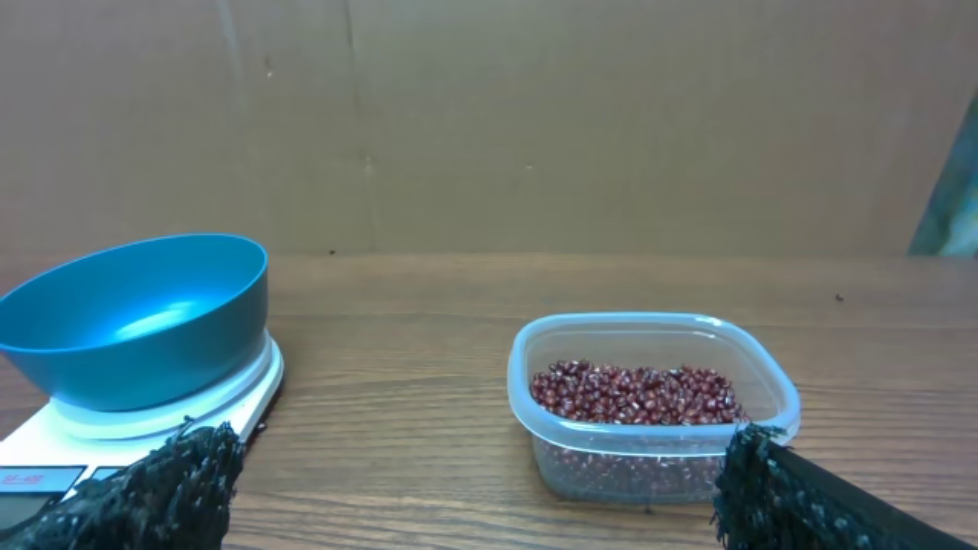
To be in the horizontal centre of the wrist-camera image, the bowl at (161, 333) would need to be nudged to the right.
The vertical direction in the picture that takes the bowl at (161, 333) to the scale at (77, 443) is down.
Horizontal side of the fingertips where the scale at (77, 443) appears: left
